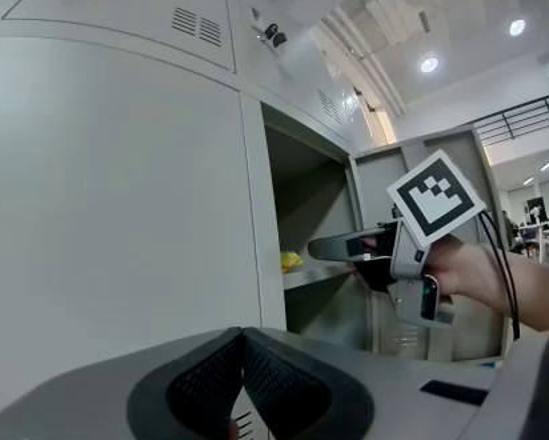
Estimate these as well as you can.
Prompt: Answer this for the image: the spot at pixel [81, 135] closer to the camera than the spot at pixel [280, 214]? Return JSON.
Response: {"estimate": true}

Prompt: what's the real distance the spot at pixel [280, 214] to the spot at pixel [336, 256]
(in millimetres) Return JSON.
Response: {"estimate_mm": 356}

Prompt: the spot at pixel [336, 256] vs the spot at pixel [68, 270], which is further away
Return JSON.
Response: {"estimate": "spot at pixel [336, 256]"}

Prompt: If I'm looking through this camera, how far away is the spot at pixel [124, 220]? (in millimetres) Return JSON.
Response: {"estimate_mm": 99}

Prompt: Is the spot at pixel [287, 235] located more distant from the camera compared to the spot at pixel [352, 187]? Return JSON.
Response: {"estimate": true}

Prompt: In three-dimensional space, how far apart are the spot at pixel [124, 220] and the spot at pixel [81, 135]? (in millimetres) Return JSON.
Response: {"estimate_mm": 63}

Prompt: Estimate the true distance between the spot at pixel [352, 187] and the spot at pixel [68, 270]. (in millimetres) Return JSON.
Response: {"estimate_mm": 431}

